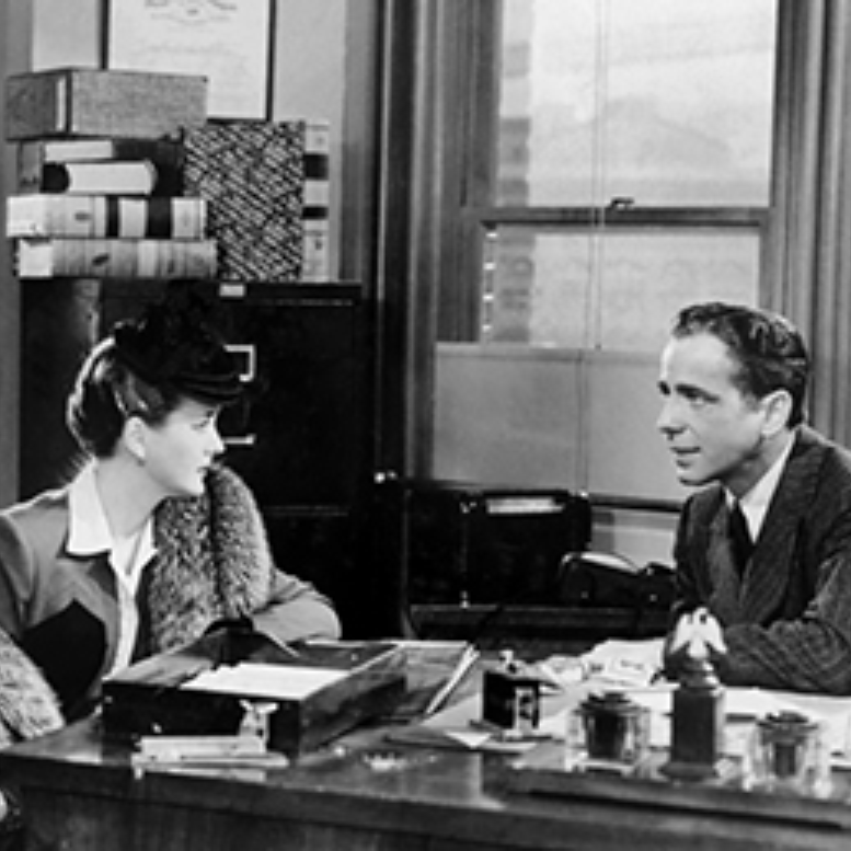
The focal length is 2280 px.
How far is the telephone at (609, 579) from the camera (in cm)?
493.8
